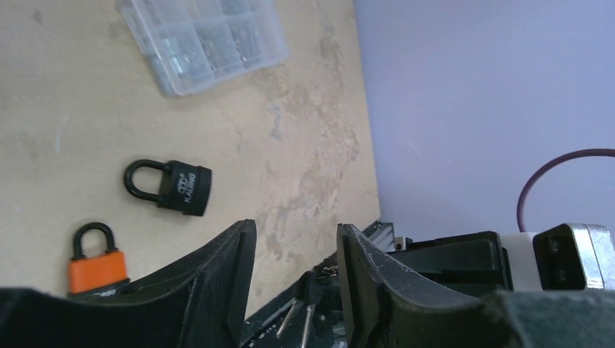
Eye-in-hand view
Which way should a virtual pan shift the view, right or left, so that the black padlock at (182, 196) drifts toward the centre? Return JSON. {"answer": "left"}
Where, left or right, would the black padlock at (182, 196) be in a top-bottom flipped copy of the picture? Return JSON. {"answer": "left"}
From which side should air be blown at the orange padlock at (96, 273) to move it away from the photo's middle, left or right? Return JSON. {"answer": "right"}
